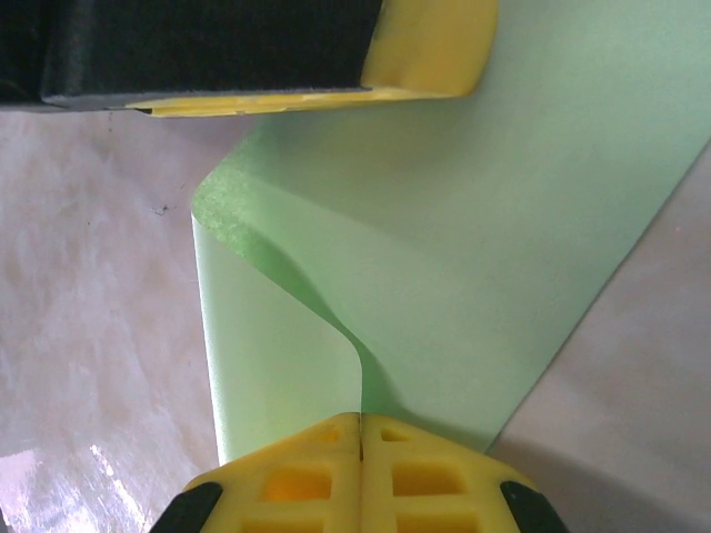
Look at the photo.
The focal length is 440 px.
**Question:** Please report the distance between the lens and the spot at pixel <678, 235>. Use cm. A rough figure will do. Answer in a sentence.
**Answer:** Looking through the camera, the spot at pixel <678, 235> is about 7 cm away.

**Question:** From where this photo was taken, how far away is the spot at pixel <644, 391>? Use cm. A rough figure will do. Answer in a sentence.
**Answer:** The spot at pixel <644, 391> sits 7 cm from the camera.

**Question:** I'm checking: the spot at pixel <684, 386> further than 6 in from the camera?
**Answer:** no

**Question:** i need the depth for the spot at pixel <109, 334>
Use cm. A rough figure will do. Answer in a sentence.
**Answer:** Relative to the camera, the spot at pixel <109, 334> sits at a depth of 17 cm.

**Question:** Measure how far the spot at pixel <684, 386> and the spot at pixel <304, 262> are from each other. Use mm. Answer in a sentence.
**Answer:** Measured in 3D, the distance from the spot at pixel <684, 386> to the spot at pixel <304, 262> is 81 mm.

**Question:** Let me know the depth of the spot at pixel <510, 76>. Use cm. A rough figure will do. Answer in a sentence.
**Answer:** The spot at pixel <510, 76> appears at a camera distance of 9 cm.

